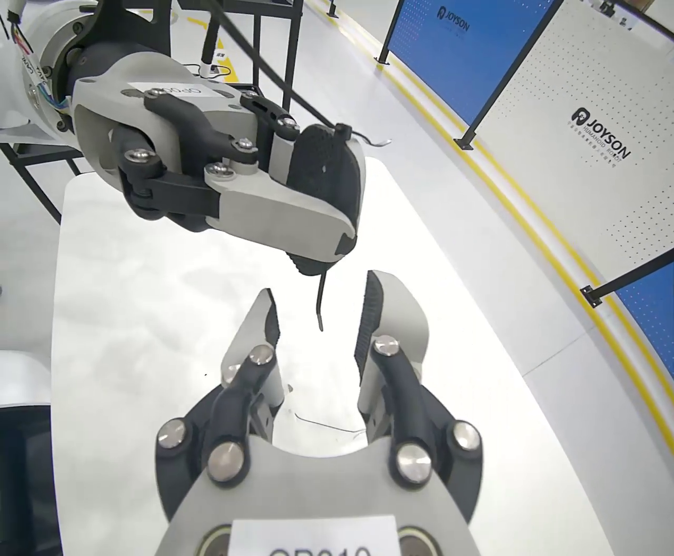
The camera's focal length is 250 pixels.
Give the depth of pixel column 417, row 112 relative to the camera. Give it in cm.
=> It's roughly 202.4 cm from the lens.
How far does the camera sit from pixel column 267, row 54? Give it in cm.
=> The depth is 192.0 cm.
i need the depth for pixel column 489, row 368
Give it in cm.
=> About 38.0 cm.
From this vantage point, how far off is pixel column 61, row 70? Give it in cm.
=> It's 10.2 cm away.
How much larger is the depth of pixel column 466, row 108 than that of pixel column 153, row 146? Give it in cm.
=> I'd say 165.1 cm.
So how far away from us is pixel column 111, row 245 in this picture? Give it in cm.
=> 33.4 cm.
